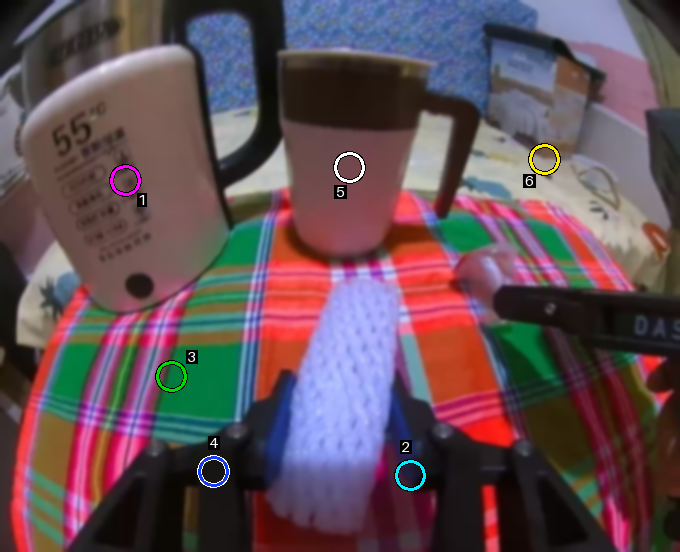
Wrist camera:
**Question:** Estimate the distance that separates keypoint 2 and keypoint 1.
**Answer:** 5.8 inches.

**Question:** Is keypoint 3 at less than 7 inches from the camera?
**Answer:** Yes.

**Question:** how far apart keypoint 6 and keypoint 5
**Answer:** 42.8 inches.

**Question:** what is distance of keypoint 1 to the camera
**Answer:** 3.4 inches.

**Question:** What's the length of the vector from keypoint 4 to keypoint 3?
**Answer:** 3.1 inches.

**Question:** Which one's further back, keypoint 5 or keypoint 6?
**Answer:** Keypoint 6.

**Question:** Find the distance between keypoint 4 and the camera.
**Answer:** 2.1 inches.

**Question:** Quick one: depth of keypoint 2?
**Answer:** 2.4 inches.

